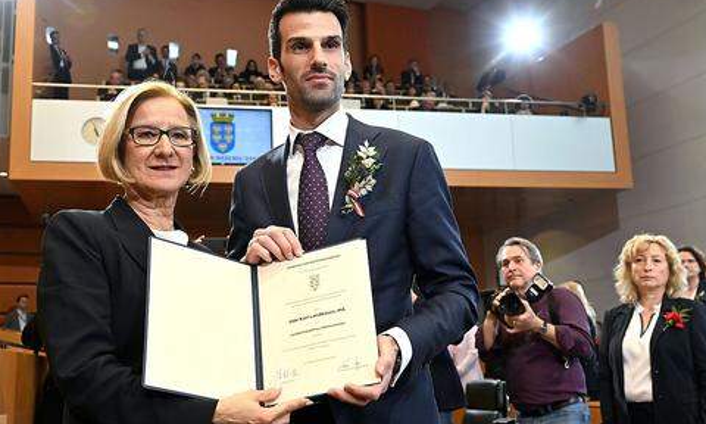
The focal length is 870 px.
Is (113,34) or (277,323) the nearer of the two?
(277,323)

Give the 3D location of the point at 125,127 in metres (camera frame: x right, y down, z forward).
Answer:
(-0.45, -0.17, 1.70)

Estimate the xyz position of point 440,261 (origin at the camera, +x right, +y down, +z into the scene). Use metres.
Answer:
(0.16, 0.09, 1.60)

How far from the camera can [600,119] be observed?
11.6m

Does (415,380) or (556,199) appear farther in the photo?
(556,199)

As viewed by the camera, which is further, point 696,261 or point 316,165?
point 696,261

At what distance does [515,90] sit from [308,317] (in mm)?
13176

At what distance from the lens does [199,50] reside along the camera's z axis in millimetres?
13938

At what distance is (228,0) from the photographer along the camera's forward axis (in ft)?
46.5

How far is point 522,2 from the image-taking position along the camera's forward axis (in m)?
14.4

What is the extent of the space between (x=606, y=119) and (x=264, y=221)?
10585 millimetres

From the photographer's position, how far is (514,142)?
453 inches

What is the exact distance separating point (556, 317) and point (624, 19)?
9.41 m

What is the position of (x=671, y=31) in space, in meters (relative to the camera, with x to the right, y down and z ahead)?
(4.04, -2.29, 11.17)

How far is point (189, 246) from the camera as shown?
1.57 meters

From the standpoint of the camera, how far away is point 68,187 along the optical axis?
10.4m

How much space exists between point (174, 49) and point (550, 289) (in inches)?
326

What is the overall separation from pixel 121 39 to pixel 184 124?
40.5ft

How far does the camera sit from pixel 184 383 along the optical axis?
1388 millimetres

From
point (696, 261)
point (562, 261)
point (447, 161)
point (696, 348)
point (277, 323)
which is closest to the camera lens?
point (277, 323)

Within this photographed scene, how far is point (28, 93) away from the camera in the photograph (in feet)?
32.7

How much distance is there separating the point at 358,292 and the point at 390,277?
188 millimetres

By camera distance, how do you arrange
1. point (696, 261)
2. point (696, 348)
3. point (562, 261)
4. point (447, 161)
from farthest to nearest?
point (562, 261) → point (447, 161) → point (696, 261) → point (696, 348)
